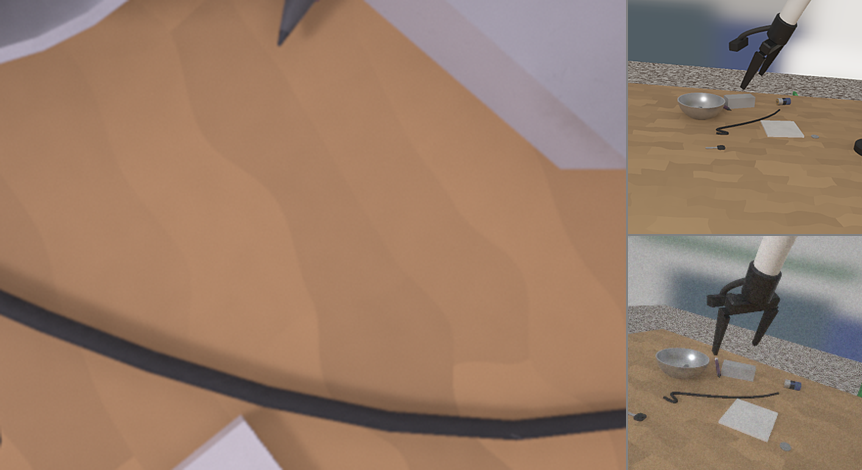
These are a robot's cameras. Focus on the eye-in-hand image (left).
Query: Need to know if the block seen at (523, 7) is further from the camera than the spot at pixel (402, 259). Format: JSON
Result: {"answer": false}
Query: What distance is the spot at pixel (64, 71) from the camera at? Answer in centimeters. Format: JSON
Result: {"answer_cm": 20.1}
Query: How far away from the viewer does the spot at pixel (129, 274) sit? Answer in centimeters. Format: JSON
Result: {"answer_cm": 21.1}
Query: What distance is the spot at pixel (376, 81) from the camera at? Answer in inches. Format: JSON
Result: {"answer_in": 8.9}
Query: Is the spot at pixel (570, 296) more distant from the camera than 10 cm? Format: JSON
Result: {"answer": true}
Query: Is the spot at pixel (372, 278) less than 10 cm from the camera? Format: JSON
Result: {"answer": false}
